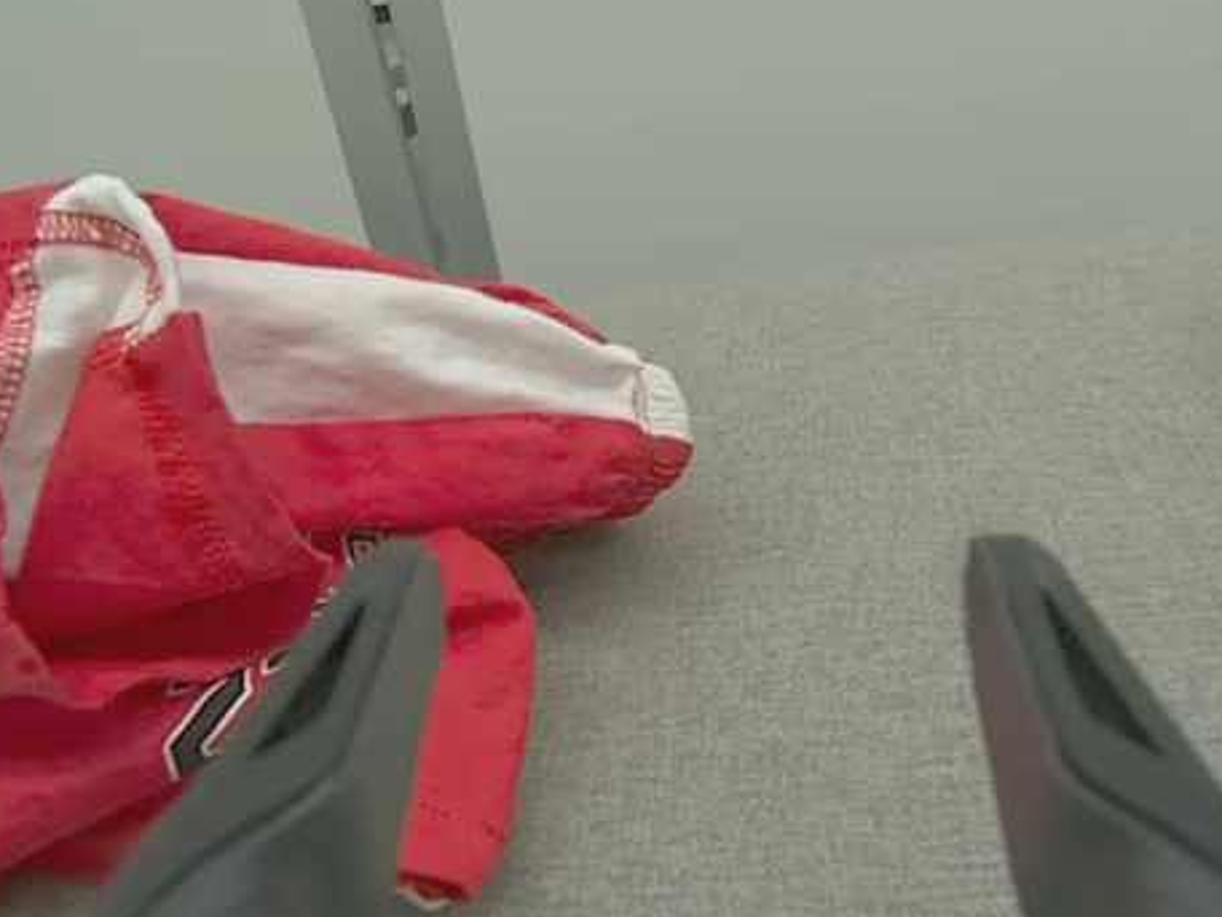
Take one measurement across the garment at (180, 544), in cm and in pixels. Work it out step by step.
Actual size ≈ 13.9 cm
Edge pixels: (88, 878), (268, 226)
Size in pixels = √((268 - 88)² + (878 - 226)²) = 676 px
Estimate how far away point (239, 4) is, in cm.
75.5
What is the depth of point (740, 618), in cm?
31.0
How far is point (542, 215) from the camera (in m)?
0.810
